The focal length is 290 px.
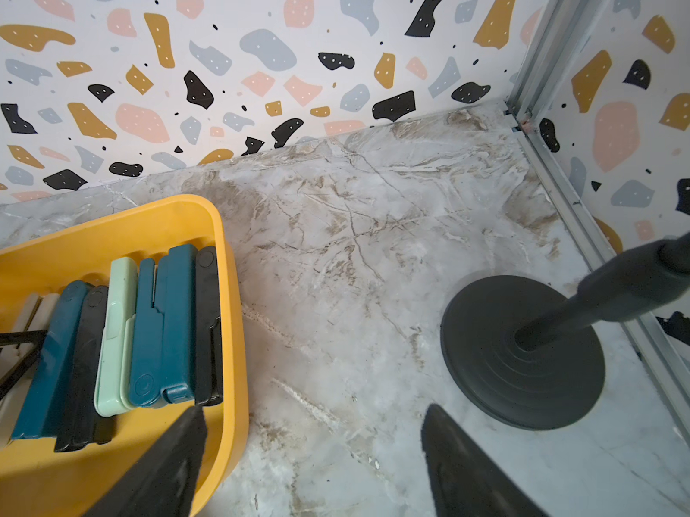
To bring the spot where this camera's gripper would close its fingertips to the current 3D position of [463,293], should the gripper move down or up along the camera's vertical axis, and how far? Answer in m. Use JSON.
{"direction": "up", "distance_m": 0.022}

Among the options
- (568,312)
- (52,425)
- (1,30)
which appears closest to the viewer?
(568,312)

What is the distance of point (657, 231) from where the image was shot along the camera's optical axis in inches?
11.93

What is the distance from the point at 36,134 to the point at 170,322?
1.079 feet

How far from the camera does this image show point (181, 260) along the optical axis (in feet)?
0.912

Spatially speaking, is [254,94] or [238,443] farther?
[254,94]

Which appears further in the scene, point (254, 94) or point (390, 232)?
point (254, 94)

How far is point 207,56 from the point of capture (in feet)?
1.005

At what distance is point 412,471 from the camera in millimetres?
227

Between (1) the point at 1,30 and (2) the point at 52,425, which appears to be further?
(1) the point at 1,30

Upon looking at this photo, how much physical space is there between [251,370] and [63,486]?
183 millimetres

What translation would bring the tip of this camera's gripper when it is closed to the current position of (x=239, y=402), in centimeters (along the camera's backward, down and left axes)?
(-11.0, 4.8, 6.8)

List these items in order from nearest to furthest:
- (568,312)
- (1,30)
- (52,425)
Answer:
(568,312)
(52,425)
(1,30)

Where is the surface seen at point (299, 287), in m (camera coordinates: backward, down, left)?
(-0.298, 0.028, 0.049)

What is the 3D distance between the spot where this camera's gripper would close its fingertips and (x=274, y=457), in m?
0.179

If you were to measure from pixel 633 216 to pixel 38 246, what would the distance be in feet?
1.965

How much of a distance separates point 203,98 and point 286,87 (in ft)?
0.343

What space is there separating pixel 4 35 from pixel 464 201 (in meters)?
0.497

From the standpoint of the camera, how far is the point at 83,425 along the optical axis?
222mm

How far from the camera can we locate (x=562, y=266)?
289 mm

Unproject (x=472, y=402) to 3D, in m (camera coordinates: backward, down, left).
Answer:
(-0.245, 0.107, -0.100)

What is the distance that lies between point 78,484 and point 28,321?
167mm

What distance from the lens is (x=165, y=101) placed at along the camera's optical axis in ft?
1.101

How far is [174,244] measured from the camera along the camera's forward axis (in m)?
0.300

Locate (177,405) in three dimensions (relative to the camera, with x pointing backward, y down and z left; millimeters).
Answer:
(-251, 126, 154)

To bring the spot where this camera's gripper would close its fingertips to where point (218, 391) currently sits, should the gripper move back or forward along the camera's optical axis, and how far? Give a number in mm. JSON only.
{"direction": "forward", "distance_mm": 136}

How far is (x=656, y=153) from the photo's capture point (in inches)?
11.50
